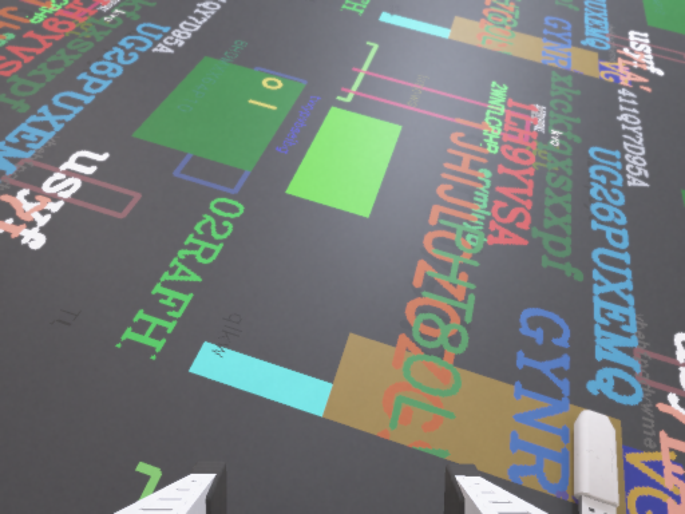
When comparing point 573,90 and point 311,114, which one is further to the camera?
point 573,90

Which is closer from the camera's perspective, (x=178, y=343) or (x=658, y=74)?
(x=178, y=343)

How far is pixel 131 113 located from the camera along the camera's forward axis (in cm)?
33.1

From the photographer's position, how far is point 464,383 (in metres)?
0.239

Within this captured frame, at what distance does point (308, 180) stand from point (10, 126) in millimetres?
188

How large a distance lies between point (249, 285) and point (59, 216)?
113 mm

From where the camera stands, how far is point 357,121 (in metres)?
0.354

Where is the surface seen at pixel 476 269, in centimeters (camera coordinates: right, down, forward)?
(7.6, 0.7, 28.3)

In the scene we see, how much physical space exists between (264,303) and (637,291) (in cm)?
21.3

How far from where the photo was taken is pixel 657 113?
0.407 meters

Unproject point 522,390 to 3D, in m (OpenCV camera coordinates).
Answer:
(0.087, 0.064, 0.240)

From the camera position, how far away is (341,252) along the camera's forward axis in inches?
11.01

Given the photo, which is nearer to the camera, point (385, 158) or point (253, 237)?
point (253, 237)

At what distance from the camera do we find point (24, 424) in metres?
0.205

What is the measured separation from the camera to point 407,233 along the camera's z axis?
0.294 metres

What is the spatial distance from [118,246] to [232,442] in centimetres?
12.3

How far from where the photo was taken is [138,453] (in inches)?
8.00

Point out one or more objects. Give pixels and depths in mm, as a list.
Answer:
- plug (596,463): 213 mm
